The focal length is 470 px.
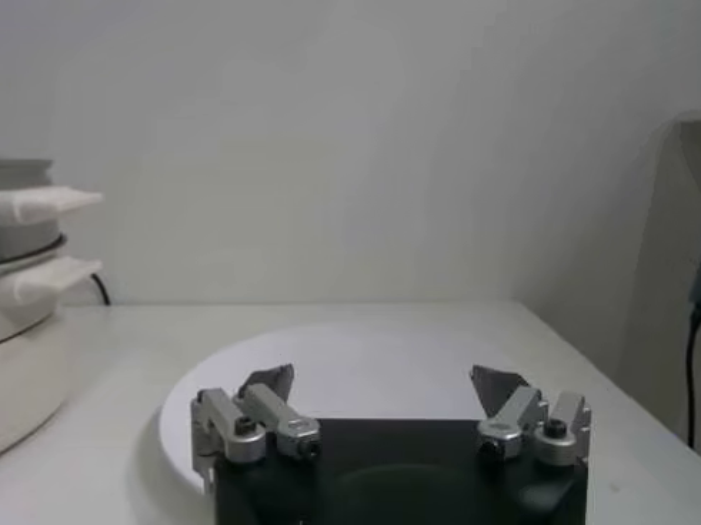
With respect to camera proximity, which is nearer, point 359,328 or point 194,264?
point 359,328

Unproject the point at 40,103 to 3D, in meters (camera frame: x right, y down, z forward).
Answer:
(-0.426, -0.219, 0.649)

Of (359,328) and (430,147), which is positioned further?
(430,147)

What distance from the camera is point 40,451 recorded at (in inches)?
14.54

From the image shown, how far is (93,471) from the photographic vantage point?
34.6cm

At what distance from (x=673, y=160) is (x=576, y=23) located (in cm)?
24.7

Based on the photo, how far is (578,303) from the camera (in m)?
0.723

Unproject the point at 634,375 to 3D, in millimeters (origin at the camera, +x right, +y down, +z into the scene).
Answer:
(470, 187, 755)

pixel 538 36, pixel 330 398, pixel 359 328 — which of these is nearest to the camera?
pixel 330 398

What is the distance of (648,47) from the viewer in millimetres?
634

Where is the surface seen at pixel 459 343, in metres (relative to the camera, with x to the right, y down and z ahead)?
(0.126, 0.093, 0.538)

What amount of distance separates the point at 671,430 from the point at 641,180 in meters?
0.432

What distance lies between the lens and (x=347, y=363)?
49.6 cm

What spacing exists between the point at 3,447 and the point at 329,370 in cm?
27.3

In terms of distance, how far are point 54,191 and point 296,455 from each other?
33.9cm

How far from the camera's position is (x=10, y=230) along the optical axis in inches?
13.71

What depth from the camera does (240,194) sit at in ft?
2.212

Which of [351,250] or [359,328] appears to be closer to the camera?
[359,328]

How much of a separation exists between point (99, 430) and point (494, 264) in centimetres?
54.8

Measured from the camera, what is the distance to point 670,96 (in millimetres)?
650

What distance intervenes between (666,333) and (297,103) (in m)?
0.676

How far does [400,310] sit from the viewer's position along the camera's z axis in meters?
0.680

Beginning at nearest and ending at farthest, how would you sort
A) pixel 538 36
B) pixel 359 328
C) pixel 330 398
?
pixel 330 398, pixel 359 328, pixel 538 36
